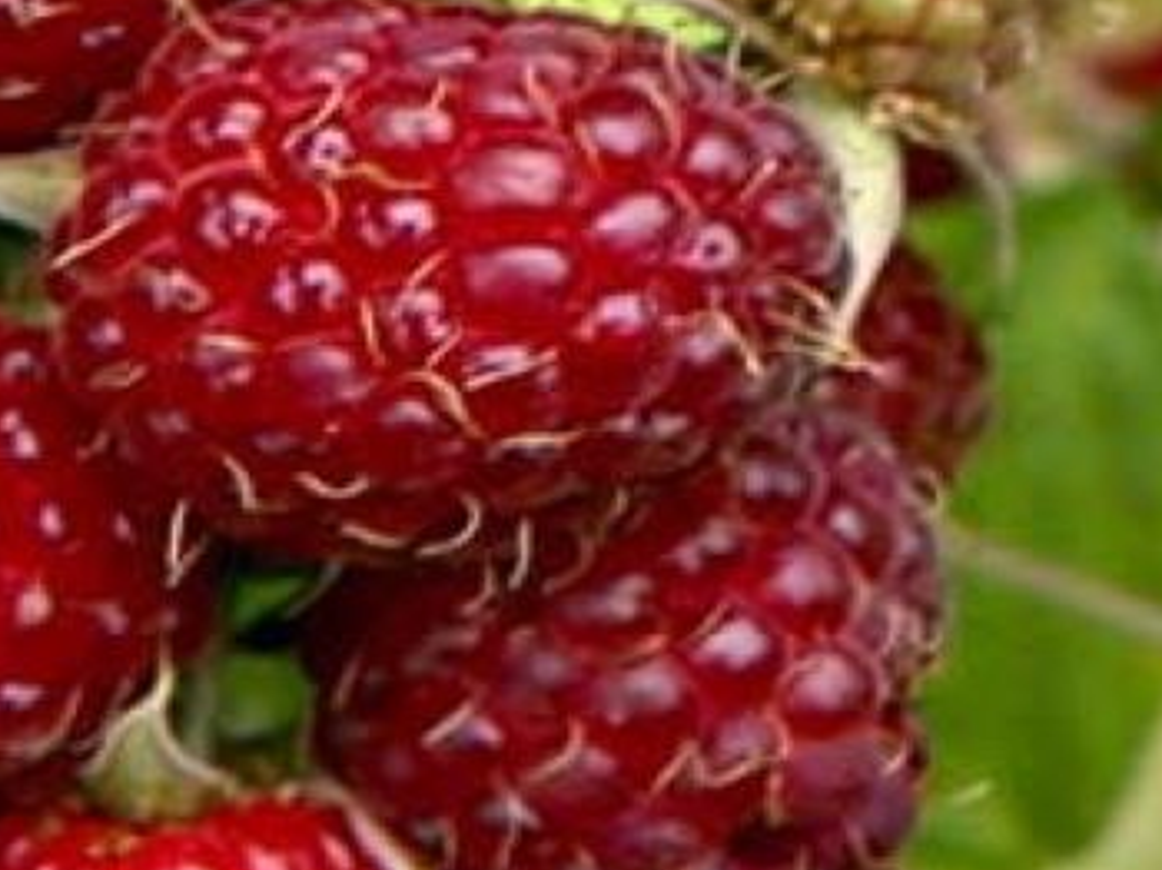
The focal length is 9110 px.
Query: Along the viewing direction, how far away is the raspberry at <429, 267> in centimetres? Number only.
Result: 24.3
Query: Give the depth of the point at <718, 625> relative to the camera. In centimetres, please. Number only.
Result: 24.9
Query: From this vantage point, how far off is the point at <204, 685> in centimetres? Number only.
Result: 25.2
